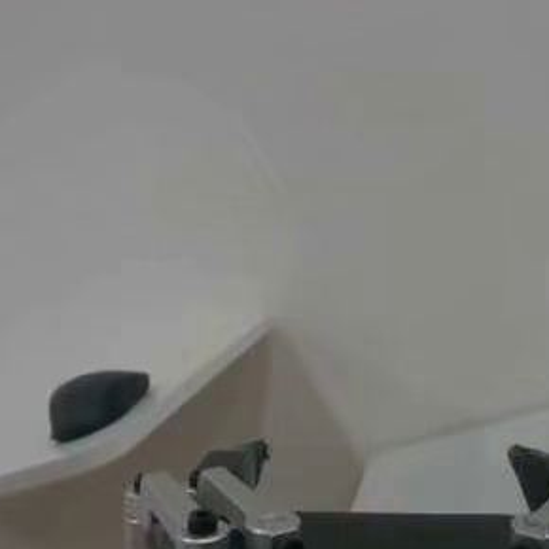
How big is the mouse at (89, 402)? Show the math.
Actual size: about 8.4 cm
Endpoints: (49, 416), (148, 384)
Size in pixels = sqrt((148 - 49)^2 + (416 - 384)^2) = 104 px
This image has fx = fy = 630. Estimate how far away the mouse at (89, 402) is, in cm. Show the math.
Distance from the camera = focal length * actual size / size in pixels = 630 * 8.4 / 104 = 50.9 cm
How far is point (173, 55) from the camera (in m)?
0.681
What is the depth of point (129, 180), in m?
0.732
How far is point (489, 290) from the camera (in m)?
0.696
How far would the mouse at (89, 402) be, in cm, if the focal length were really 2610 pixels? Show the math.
Distance from the camera = focal length * actual size / size in pixels = 2610 * 8.4 / 104 = 210.8 cm
